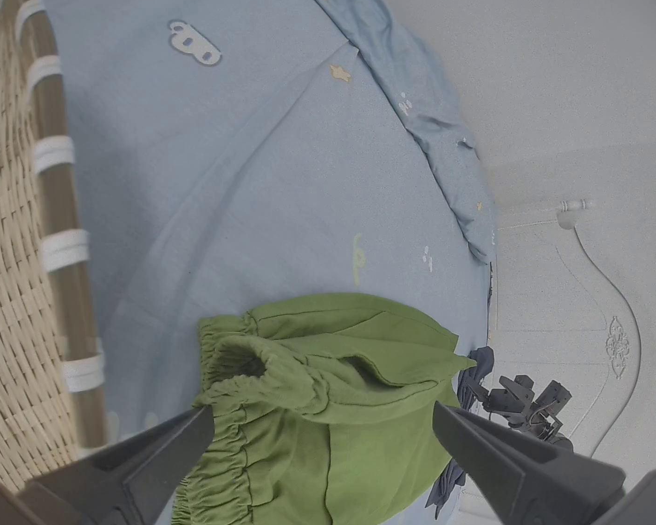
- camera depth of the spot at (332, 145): 23.3 cm
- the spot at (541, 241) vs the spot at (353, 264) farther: the spot at (541, 241)
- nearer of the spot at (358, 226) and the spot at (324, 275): the spot at (324, 275)
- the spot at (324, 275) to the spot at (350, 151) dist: 14.8 cm
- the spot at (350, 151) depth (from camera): 25.6 cm
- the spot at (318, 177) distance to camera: 21.0 cm
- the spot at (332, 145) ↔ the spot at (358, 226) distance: 8.7 cm
